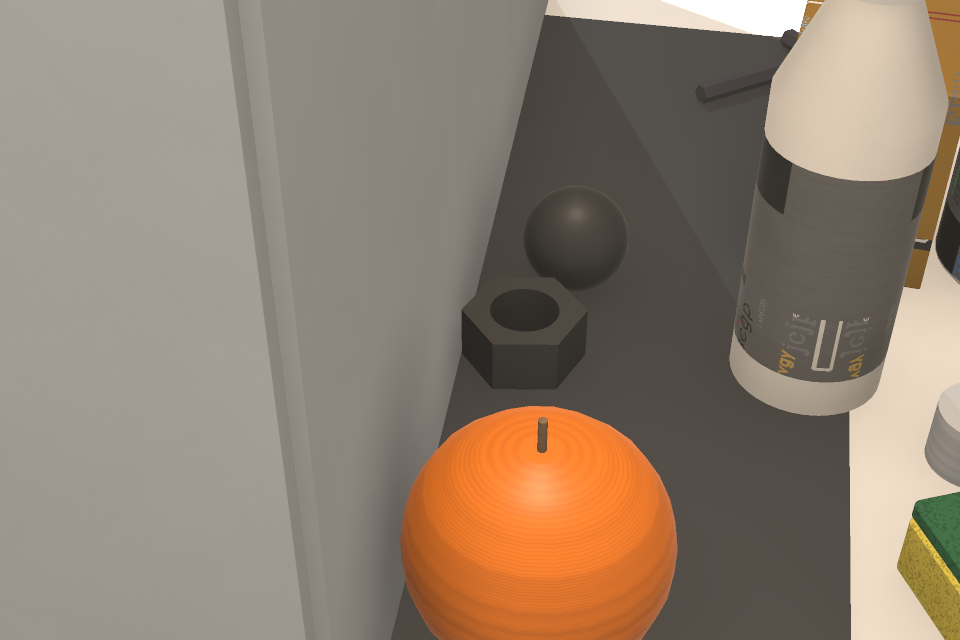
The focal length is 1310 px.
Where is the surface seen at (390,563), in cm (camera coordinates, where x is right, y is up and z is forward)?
(-2.5, -6.7, 35.8)

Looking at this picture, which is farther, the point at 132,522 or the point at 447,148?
the point at 447,148

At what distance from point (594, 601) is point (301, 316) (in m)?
0.124

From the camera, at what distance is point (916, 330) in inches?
19.05

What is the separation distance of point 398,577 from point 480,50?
0.605 ft

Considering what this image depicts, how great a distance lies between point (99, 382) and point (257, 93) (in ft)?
0.225

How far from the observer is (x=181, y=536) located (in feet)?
0.867

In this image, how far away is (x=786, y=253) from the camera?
41.2 cm

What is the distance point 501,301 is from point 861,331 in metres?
0.124

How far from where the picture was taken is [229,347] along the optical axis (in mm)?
231

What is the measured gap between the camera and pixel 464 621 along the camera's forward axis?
32.6 centimetres

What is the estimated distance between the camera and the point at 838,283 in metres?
0.410

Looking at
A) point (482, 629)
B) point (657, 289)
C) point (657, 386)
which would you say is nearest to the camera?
point (482, 629)

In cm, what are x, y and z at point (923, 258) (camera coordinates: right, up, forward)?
(16.7, 2.3, 49.2)

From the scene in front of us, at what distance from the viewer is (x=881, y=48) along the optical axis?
1.217 ft

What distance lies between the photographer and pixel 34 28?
0.197 metres

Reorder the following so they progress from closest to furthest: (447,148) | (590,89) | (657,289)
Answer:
(447,148)
(657,289)
(590,89)

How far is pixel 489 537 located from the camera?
1.052 feet

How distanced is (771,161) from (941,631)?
14.7 centimetres

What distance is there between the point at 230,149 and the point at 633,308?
304 mm

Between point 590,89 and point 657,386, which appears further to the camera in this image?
point 590,89

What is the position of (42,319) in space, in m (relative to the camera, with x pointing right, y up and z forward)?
(-0.078, 0.000, 0.233)

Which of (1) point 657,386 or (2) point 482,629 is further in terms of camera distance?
(1) point 657,386
